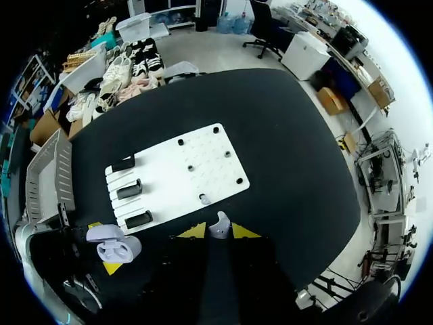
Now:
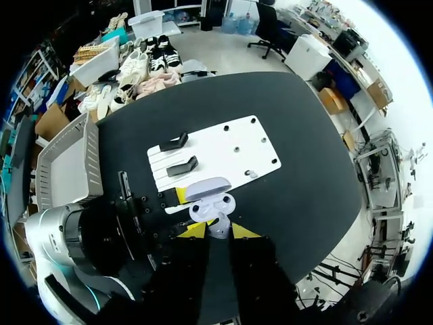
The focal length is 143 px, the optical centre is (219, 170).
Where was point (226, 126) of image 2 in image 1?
[181, 140]
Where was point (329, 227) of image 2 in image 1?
[314, 253]
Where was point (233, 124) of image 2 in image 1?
[190, 137]
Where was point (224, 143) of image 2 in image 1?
[177, 160]
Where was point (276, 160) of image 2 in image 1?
[242, 179]
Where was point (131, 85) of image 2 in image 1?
[110, 94]
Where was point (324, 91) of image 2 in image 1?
[323, 91]
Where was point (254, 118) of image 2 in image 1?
[216, 127]
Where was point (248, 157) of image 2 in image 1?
[204, 177]
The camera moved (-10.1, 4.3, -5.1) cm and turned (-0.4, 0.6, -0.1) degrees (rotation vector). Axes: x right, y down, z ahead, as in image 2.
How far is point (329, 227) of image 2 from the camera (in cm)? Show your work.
Same point in image 1: (314, 253)
Lens distortion: too large to triangulate
Depth ≈ 33.4 cm
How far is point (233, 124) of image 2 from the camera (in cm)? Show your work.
Same point in image 1: (190, 137)
Lens distortion: small
With the camera's turn undone = (190, 137) rotated by (0.4, -0.6, 0.1) degrees = (188, 136)
Shift in x = 188 - 233 = -45 px
Pixels from centre = 188 - 219 = -31 px
Depth = (focal length × move right - pixels from centre × move ahead) / shift = (143 × (-10.1) - (-31) × (-5.1)) / (-45) = (-1444.3 - 158.1) / (-45) = -1602.4 / (-45) = 35.6 cm
